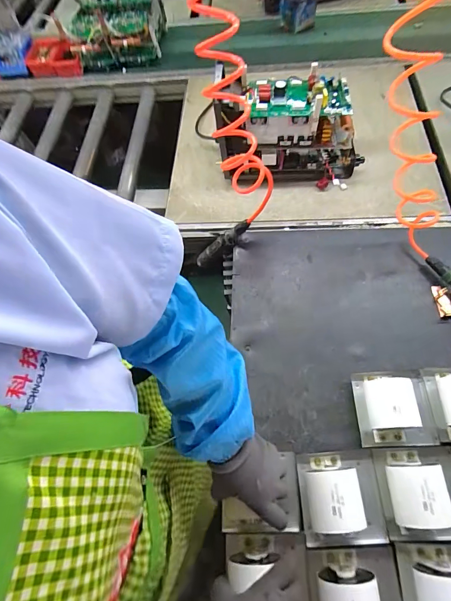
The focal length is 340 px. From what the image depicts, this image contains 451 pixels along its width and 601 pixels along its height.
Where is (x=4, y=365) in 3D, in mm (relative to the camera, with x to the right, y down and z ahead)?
(-107, 30, 178)

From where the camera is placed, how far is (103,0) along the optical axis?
3.812 feet

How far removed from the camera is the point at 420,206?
29.23 inches

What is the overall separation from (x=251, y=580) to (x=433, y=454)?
1.092 feet

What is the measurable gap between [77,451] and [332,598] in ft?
1.402

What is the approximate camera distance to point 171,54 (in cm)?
124.6

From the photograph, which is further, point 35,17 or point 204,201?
point 35,17

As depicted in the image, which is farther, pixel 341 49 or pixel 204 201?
pixel 341 49

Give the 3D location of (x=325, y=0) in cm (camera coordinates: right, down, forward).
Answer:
(37.9, -114.5, 115.3)

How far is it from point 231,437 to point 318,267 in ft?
1.442

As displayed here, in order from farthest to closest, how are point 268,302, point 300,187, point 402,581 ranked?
point 300,187
point 268,302
point 402,581

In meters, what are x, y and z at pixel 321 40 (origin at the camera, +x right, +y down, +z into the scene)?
(0.336, -0.909, 1.072)

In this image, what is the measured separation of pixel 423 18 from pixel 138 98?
1019mm

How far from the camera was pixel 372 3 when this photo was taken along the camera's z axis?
1044mm

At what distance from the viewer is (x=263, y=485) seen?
476 millimetres

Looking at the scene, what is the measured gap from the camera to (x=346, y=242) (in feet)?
2.477

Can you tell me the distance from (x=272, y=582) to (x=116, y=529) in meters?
0.308

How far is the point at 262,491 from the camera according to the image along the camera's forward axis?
1.546 feet

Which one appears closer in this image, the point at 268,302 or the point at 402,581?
the point at 402,581

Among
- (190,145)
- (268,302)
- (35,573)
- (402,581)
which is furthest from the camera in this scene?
(190,145)

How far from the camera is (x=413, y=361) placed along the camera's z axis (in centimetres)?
63.6

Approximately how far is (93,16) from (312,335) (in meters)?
1.244

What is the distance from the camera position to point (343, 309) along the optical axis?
0.688 meters
